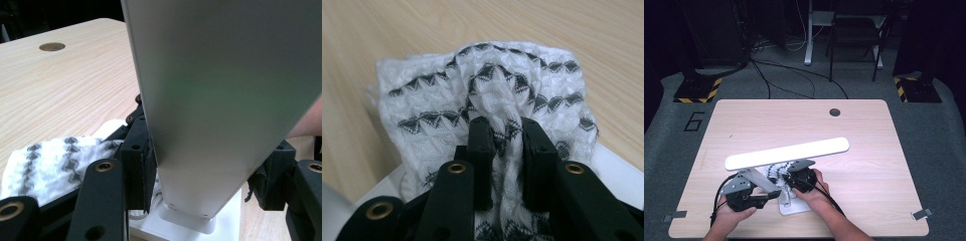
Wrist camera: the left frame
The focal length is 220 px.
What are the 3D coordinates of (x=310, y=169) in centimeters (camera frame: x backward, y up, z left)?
(-6.7, -1.6, -4.8)

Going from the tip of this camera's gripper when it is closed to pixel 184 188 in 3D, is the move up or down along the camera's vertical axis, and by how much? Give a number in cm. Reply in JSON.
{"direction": "down", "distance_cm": 3.1}

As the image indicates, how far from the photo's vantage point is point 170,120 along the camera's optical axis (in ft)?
0.228

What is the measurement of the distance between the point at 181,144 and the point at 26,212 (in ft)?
0.160

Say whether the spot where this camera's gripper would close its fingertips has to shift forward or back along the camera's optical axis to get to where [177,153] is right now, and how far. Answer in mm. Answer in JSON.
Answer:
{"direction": "back", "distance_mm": 27}

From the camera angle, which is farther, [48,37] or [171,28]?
[48,37]

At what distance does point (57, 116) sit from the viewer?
30.0cm

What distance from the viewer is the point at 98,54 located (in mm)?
461

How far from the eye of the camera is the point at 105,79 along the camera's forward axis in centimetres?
38.3

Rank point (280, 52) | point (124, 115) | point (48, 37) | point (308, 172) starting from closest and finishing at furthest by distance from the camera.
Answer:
point (280, 52)
point (308, 172)
point (124, 115)
point (48, 37)

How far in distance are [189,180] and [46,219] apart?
0.195 ft

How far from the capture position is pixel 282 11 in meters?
0.035

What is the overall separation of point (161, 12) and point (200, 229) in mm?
169

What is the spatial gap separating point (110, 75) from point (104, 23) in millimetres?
309

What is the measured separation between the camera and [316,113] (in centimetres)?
23.0

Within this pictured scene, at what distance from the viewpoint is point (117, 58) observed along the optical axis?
45.0 cm

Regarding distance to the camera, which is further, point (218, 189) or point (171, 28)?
point (218, 189)

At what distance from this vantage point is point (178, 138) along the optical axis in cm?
7.6

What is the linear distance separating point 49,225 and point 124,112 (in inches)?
9.95

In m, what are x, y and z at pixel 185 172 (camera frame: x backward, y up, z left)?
(-0.096, -0.023, -0.011)

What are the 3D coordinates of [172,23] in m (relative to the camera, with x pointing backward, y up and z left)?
(-0.044, 0.020, -0.002)

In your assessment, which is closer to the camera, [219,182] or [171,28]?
[171,28]

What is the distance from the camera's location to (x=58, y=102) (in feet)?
1.059

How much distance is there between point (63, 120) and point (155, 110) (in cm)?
25.6

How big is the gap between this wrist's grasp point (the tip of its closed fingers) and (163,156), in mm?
30

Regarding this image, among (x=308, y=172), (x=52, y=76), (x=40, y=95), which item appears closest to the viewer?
(x=308, y=172)

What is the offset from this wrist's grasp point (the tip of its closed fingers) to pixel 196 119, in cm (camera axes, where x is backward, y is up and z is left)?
(4.7, 0.7, 0.9)
